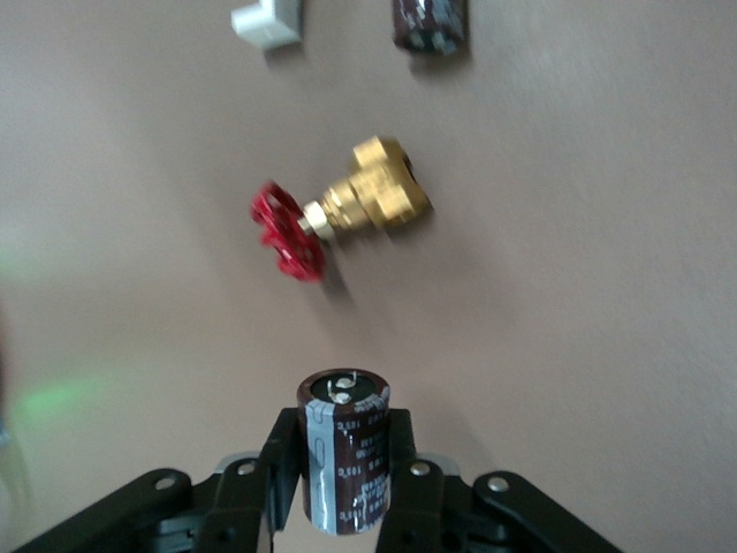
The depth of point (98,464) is 13.9 inches.
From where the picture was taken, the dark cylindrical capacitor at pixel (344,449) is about 5.1 inches away.
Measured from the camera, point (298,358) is 10.2 inches away.
